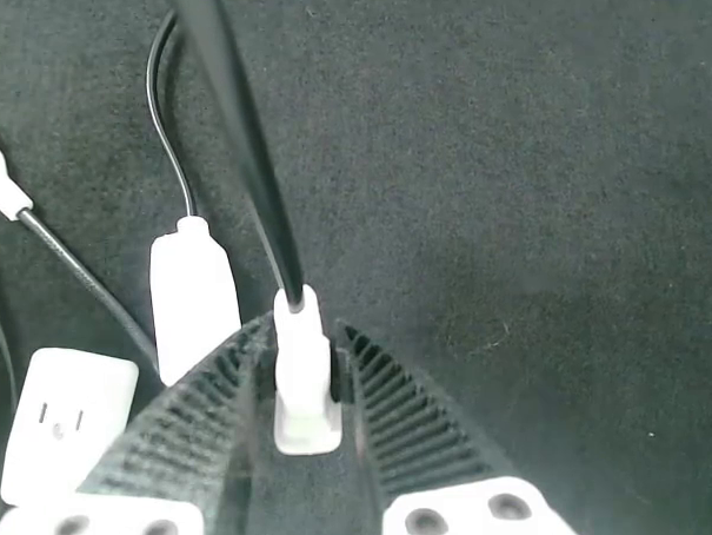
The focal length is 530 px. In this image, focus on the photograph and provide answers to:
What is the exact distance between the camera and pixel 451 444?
0.091 meters

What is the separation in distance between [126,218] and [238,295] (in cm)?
5.2

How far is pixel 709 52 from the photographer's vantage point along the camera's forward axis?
0.197 meters

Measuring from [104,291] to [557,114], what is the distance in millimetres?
174

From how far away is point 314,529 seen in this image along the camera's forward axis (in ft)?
0.567

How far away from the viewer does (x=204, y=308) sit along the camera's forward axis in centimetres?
16.6

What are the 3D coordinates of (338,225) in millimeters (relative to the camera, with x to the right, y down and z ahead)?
(-6, -15, 191)

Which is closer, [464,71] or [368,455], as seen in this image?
[368,455]

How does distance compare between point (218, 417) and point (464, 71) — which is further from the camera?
point (464, 71)

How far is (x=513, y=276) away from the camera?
0.185 metres

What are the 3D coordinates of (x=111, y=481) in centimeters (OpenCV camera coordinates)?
(-3.7, 3.3, 8.1)

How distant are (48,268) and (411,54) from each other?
15.6 cm

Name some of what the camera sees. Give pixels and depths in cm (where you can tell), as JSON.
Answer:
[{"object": "black cord", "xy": [226, 120]}, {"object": "plug", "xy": [301, 390], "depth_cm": 11.9}]

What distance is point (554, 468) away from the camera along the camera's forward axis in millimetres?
173

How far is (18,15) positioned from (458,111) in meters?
0.181

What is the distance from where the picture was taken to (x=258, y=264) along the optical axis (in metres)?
0.190

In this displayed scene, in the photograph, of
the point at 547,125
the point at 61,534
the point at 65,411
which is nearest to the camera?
the point at 61,534

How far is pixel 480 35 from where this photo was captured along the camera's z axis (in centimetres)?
20.2
